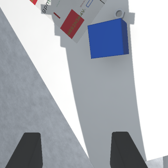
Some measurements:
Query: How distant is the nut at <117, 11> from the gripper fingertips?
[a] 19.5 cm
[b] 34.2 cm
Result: a
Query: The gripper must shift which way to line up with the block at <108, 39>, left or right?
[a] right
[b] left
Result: a
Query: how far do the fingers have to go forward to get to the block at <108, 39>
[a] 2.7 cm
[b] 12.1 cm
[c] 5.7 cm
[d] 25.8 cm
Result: b
